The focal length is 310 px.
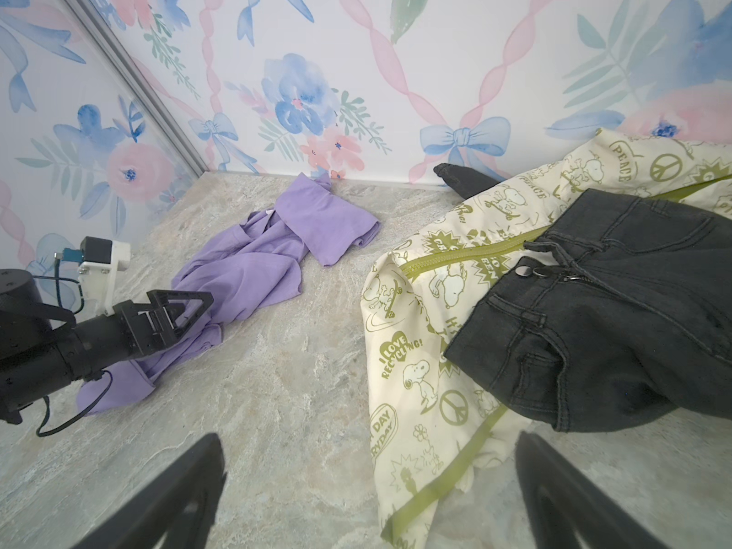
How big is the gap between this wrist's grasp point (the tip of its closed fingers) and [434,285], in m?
0.24

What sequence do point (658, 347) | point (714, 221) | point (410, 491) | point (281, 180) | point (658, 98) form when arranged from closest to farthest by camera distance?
point (658, 347) < point (410, 491) < point (714, 221) < point (658, 98) < point (281, 180)

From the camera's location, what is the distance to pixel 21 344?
0.29m

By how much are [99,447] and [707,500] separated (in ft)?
2.23

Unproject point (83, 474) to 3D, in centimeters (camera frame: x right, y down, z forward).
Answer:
(-37.3, 24.9, 41.3)

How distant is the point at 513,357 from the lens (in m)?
0.27

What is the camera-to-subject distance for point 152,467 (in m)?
0.39

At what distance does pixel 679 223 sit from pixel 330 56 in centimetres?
50.0

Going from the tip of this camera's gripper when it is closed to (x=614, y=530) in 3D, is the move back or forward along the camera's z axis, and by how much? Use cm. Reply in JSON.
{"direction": "back", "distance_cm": 3.7}

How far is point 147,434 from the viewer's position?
0.42m

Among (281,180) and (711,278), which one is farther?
(281,180)

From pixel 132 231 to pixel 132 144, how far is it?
0.19 m

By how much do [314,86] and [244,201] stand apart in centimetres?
28.0

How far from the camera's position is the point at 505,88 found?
422mm

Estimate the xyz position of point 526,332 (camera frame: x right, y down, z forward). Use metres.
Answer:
(0.143, 0.049, 0.272)

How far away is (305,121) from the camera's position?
1.964ft

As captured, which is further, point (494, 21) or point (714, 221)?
point (494, 21)

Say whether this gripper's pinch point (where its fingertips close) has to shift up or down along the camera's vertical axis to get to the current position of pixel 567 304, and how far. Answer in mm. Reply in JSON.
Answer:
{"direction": "up", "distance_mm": 25}

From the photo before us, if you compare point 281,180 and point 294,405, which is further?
point 281,180

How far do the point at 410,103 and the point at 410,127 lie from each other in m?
0.04

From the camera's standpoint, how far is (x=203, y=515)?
0.274 feet

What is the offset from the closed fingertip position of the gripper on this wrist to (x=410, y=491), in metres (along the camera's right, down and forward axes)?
(0.041, 0.136, 0.188)

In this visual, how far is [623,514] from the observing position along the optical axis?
6.1cm

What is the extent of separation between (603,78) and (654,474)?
0.41 meters

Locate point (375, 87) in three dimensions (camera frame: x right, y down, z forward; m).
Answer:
(0.016, -0.282, 0.495)

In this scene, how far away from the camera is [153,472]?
38.9cm

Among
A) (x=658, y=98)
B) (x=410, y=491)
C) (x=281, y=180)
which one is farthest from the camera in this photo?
(x=281, y=180)
